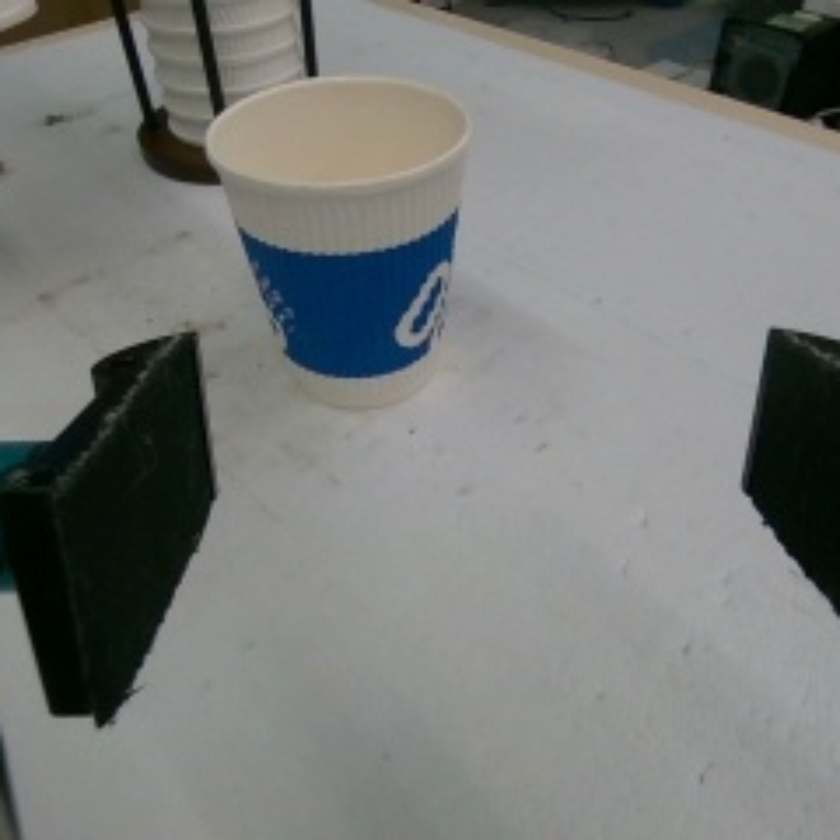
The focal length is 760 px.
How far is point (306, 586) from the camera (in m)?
0.218
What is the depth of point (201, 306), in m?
0.318
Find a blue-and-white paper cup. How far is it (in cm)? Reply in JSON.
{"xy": [334, 148], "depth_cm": 26.0}
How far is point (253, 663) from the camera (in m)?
0.201
